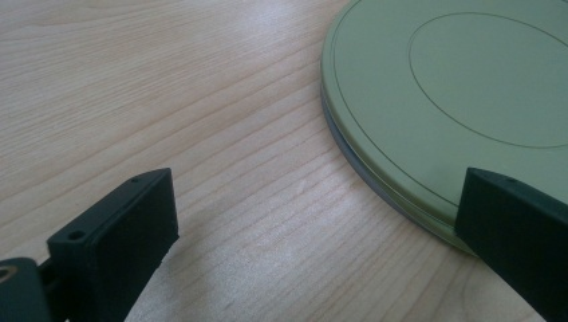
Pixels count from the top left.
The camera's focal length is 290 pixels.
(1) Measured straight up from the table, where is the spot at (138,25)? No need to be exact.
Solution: approximately 0 millimeters
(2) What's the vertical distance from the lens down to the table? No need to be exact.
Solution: approximately 109 millimeters
